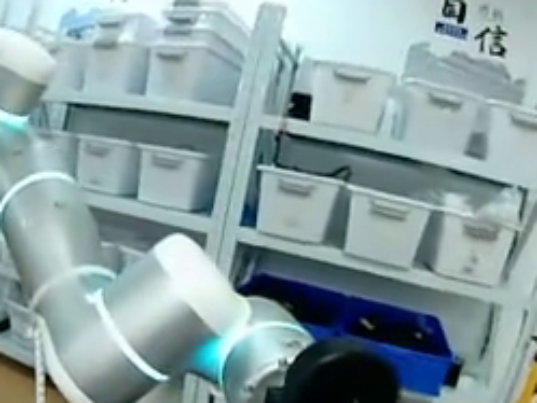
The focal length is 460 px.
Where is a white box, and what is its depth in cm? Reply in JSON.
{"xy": [177, 177], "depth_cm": 169.8}
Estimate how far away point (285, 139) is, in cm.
199.6
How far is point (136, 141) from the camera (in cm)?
214.8
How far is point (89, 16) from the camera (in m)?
2.17
